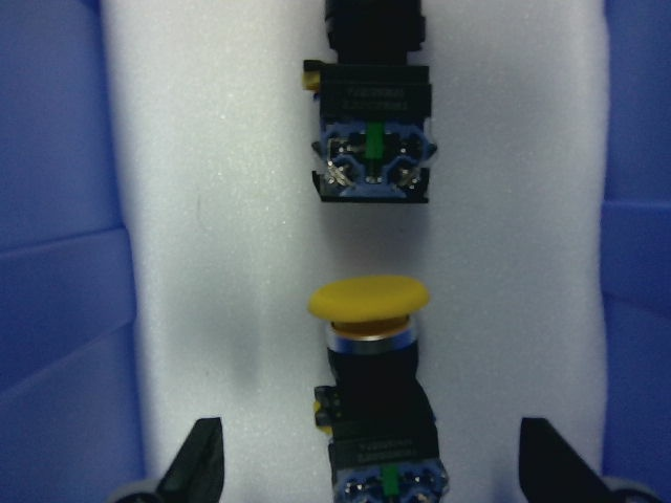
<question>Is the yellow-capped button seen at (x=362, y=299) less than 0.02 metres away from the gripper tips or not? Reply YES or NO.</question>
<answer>NO</answer>
